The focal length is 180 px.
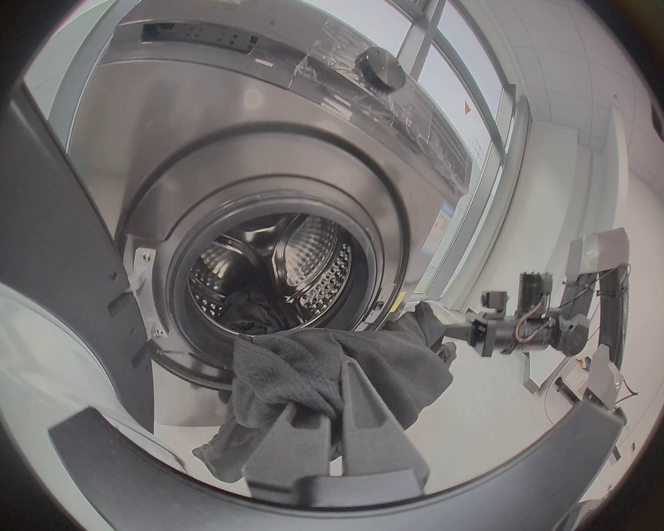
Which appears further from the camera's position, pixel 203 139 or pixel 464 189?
pixel 464 189

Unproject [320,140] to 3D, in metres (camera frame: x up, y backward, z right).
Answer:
(0.131, -0.164, -0.011)

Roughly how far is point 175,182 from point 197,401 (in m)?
0.41

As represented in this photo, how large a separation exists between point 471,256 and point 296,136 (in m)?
2.22

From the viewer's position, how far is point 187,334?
0.649 feet

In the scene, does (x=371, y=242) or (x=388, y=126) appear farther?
(x=371, y=242)

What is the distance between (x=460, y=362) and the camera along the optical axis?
3.335 ft

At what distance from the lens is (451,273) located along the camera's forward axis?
1716 mm

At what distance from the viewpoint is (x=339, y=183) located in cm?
20.4

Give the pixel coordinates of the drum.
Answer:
(304, 256)

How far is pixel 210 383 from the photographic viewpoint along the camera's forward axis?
25.3 centimetres

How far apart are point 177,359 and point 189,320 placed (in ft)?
0.30

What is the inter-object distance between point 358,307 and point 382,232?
15.3 cm

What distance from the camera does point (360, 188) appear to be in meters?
0.22

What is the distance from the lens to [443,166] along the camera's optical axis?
9.56 inches

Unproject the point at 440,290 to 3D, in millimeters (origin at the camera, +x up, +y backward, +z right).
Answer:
(-285, -1800, 1213)

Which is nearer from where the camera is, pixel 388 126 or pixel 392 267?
pixel 388 126

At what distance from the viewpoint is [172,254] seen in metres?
0.15
